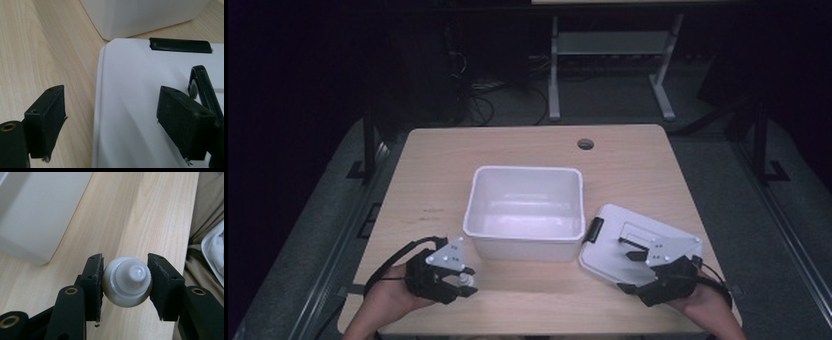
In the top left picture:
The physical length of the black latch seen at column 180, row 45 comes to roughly 6.8 cm.
